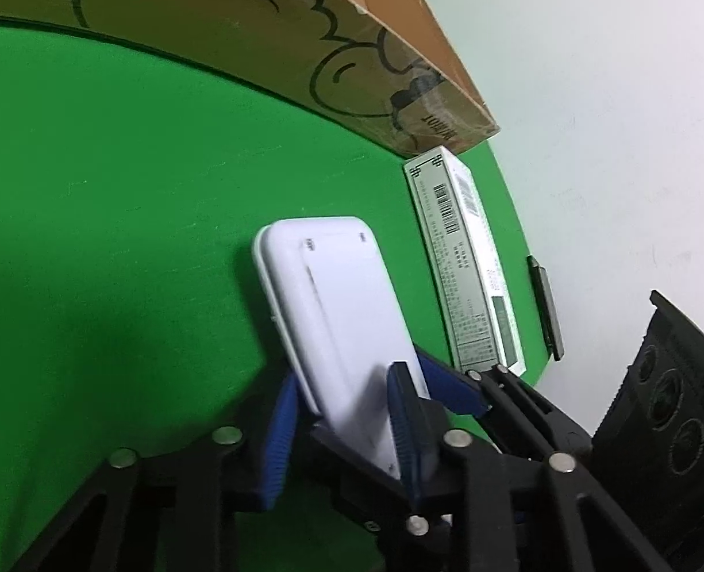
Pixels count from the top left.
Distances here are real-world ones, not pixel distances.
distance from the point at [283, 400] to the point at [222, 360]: 1 in
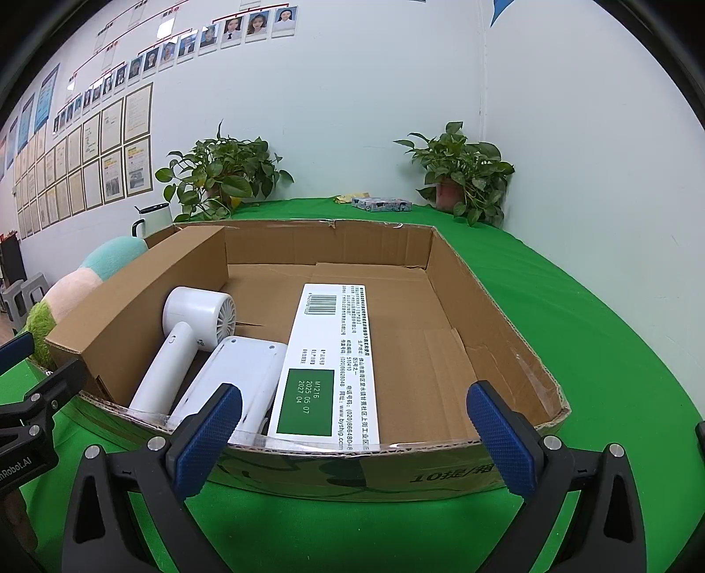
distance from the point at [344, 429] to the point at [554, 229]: 32 in
